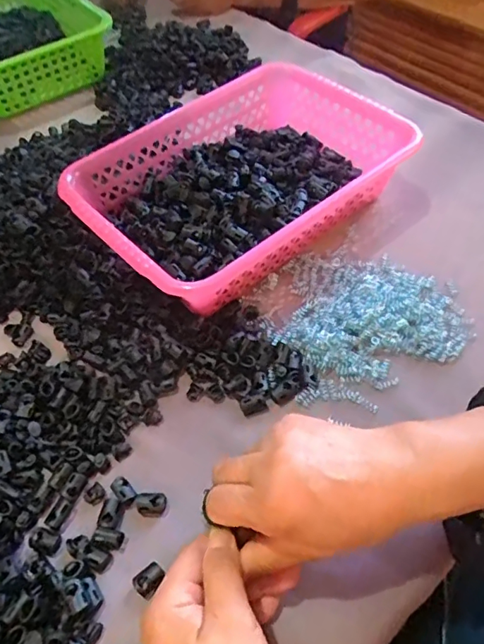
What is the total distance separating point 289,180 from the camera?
50.9 cm

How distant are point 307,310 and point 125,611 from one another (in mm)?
268

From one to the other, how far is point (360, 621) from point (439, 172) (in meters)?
0.458

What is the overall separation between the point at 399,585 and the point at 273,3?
920 mm

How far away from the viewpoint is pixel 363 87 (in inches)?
26.62

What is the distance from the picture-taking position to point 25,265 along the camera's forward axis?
469 mm

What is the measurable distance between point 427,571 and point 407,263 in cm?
27.5

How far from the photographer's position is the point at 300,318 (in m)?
0.438

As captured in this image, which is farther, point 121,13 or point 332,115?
point 121,13

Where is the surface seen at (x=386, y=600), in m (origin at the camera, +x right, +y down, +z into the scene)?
(0.091, 0.176, 0.312)

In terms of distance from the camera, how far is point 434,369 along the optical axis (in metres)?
0.409

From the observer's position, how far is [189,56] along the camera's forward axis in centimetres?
71.8

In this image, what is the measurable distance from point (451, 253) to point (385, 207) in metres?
0.086

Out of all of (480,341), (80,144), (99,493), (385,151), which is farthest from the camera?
(80,144)

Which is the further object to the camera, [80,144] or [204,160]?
[80,144]

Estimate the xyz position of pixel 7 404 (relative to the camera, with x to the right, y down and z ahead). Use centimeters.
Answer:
(-18.3, 6.4, 38.8)

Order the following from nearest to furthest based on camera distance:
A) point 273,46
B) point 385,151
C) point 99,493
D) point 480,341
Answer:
point 99,493 → point 480,341 → point 385,151 → point 273,46

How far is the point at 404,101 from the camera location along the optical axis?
673 mm

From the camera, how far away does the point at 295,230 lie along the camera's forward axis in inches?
17.75

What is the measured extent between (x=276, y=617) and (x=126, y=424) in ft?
0.565

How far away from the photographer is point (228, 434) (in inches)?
14.99

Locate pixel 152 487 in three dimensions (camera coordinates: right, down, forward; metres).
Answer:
(-0.066, 0.122, 0.365)

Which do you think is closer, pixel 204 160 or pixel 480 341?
pixel 480 341
